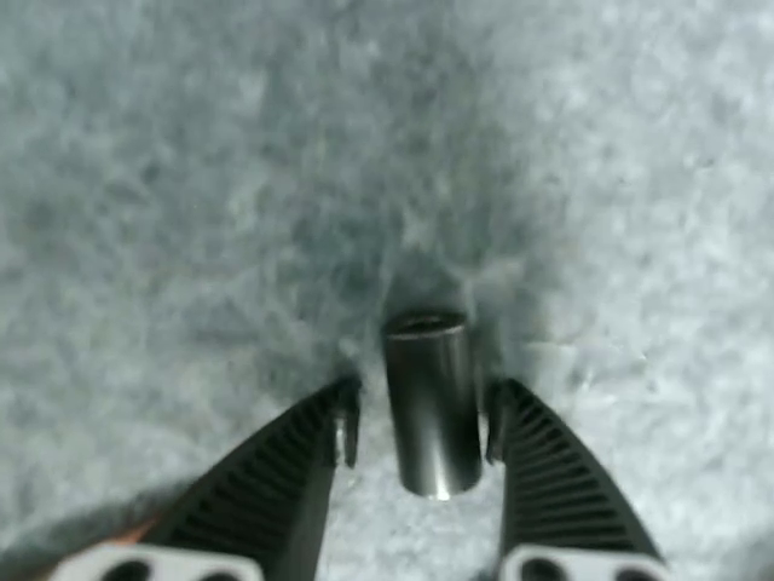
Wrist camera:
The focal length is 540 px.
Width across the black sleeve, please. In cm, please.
1.6 centimeters wide.
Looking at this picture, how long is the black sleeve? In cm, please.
About 3.4 centimeters.
